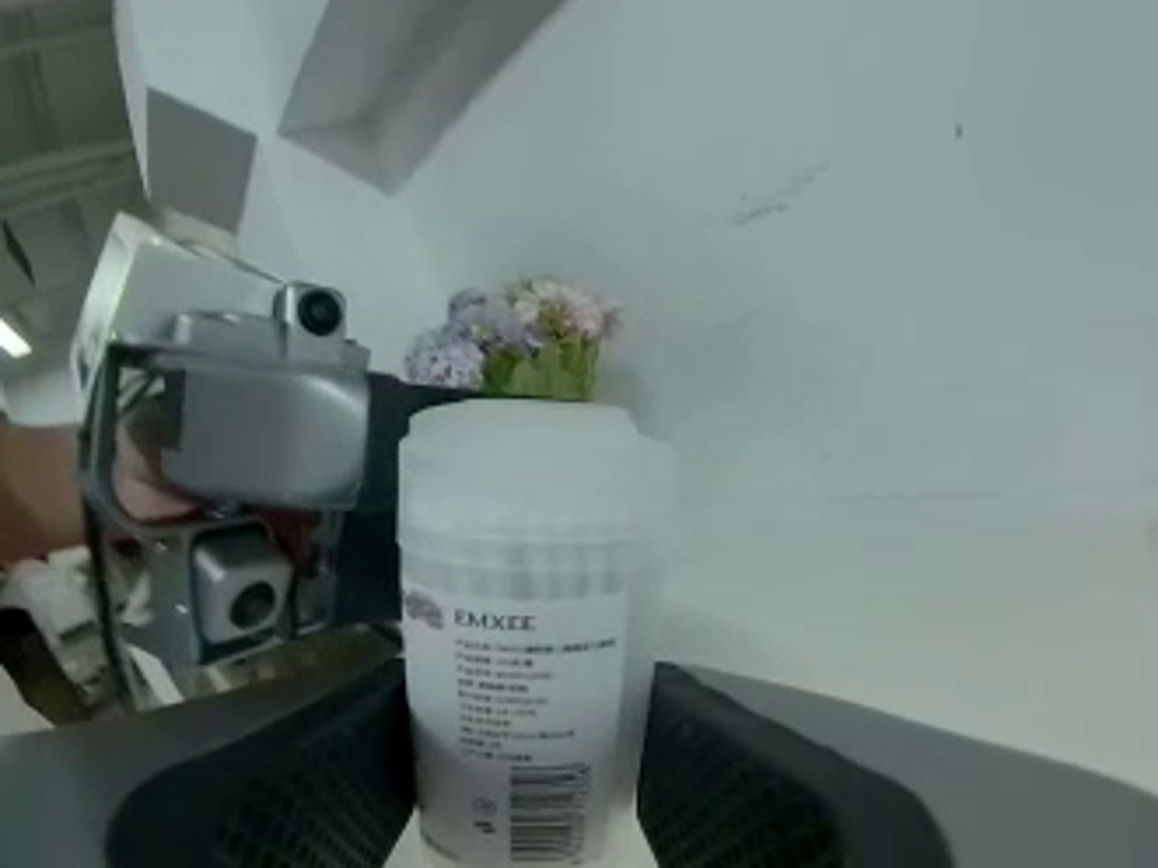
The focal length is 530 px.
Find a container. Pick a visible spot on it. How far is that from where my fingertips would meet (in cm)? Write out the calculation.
Where the fingertips would meet: at (494, 666), depth ≈ 10.7 cm
Container: at (537, 512), depth ≈ 7.6 cm
Ahead = object depth − fingertip depth = 7.6 − 10.7 = -3.1 cm
Right of the fingertips ≈ 0.8 cm
Down from the fingertips ≈ -3.9 cm
Total distance = √(ahead² + right² + down²) = √((-3.1)² + 0.8² + (-3.9)²) = 5.0 cm
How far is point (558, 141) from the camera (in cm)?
54.9
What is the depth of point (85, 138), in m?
2.297
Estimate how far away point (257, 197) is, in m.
0.833
